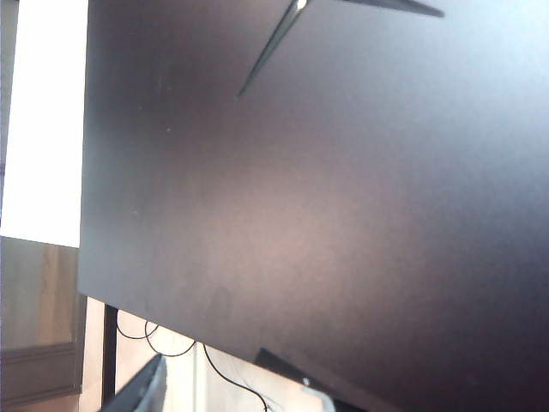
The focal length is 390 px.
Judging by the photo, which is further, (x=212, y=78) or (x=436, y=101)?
(x=212, y=78)

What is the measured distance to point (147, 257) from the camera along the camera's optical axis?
162 mm

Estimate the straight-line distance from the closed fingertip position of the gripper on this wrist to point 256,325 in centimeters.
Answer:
1.4

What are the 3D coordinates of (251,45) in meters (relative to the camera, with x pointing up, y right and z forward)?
(0.048, -0.008, 0.118)

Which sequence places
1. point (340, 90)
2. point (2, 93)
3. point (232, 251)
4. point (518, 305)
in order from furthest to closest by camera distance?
point (2, 93) → point (232, 251) → point (340, 90) → point (518, 305)

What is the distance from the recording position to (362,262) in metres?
0.084

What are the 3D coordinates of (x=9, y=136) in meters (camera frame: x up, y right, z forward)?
(0.101, -0.400, 0.581)

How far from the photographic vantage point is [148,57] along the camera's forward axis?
0.568 ft

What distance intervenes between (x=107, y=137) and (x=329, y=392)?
17.6 cm

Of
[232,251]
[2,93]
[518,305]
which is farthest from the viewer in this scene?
[2,93]

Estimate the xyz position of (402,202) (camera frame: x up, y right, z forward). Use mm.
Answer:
(1, 25, 78)

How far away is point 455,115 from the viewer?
0.072 metres

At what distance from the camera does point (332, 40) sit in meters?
0.094

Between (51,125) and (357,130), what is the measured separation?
423mm

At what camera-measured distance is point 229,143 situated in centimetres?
12.4

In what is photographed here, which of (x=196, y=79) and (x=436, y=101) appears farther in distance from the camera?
(x=196, y=79)

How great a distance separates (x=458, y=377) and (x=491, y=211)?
29 millimetres

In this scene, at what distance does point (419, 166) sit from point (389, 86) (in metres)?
0.019

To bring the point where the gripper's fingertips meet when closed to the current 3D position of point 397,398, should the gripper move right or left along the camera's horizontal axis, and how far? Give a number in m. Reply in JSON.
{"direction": "right", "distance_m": 0.032}

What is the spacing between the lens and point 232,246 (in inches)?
4.71

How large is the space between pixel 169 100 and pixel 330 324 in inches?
4.38

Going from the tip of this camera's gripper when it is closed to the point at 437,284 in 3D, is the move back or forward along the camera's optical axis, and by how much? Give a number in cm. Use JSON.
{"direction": "back", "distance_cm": 2.4}

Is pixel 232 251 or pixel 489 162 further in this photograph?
pixel 232 251

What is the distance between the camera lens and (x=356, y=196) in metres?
0.086

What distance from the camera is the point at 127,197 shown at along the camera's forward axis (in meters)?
0.181

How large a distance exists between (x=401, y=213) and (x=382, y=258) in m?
0.010

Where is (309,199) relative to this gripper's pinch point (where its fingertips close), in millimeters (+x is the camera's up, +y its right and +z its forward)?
(38, 16, 1)
